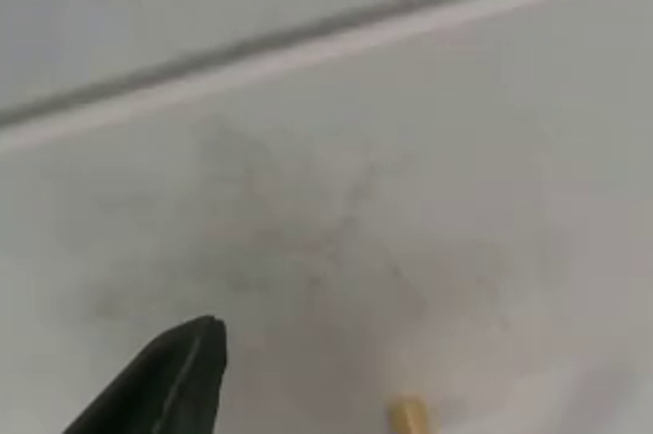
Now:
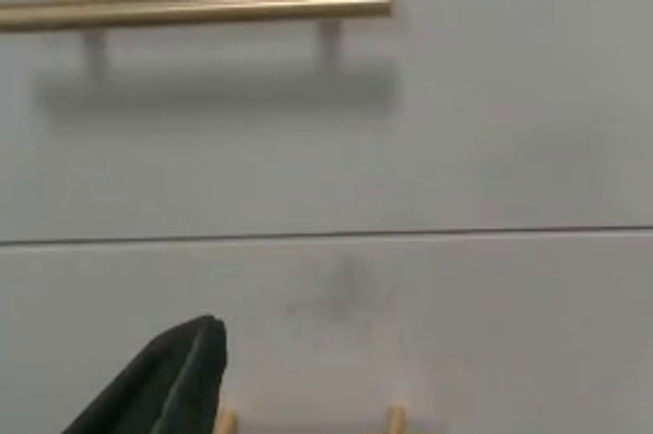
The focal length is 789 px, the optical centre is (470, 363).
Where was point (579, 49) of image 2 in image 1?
out of view
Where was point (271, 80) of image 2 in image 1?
out of view
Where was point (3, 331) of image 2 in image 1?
out of view
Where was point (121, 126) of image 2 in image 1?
out of view
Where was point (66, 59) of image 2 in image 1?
out of view
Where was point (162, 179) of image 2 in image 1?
out of view
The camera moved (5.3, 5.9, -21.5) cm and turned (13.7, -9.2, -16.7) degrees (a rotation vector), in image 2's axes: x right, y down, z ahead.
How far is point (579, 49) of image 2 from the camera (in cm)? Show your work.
Match in image 1: out of view, so can't triangulate
Depth ≈ 30.6 cm
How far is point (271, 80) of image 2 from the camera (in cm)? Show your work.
Match in image 1: out of view, so can't triangulate
Depth ≈ 32.2 cm
